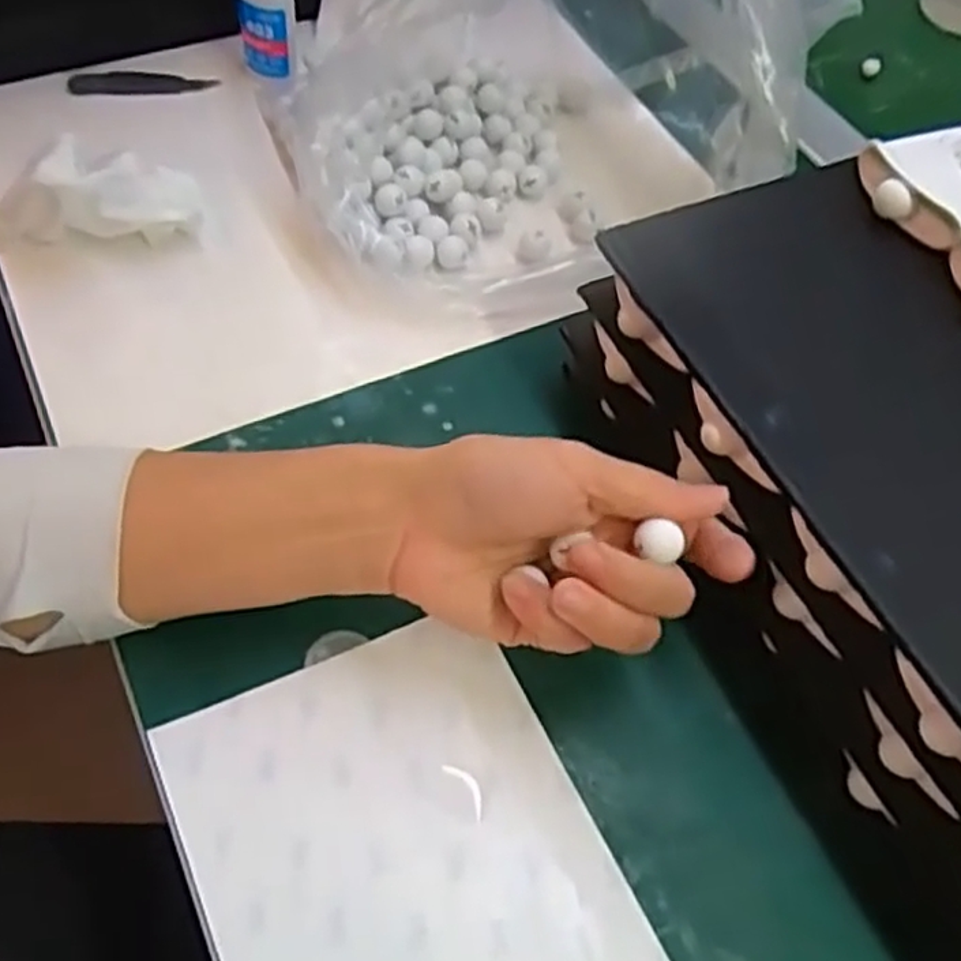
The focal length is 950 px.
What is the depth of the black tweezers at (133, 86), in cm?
54.1
